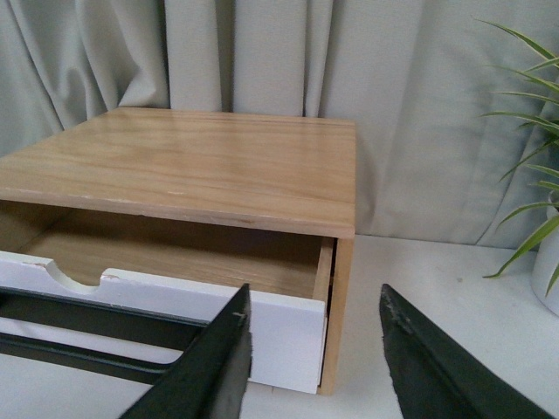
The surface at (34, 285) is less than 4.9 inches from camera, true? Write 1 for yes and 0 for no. 0
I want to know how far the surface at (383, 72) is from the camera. ~17.5 inches
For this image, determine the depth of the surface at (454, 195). ~20.8 inches
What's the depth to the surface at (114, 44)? ~18.5 inches
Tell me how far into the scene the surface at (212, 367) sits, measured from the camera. ~2.6 inches
